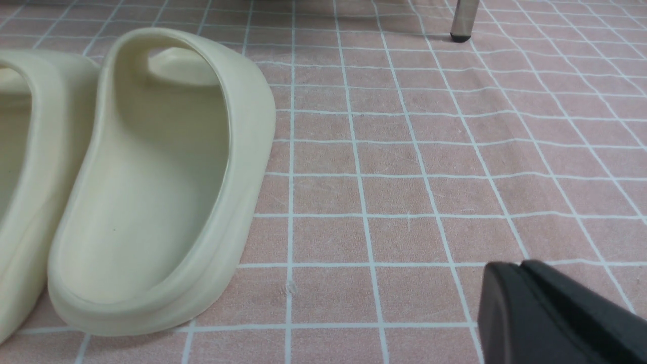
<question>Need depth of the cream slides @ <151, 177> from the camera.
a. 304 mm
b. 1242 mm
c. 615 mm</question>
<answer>a. 304 mm</answer>
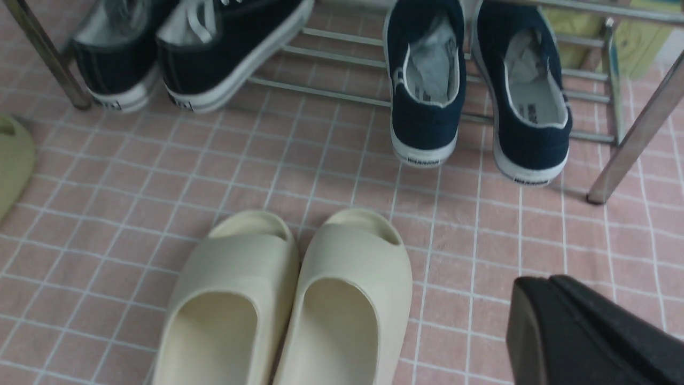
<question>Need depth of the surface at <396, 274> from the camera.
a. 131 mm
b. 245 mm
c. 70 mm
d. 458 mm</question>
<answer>d. 458 mm</answer>
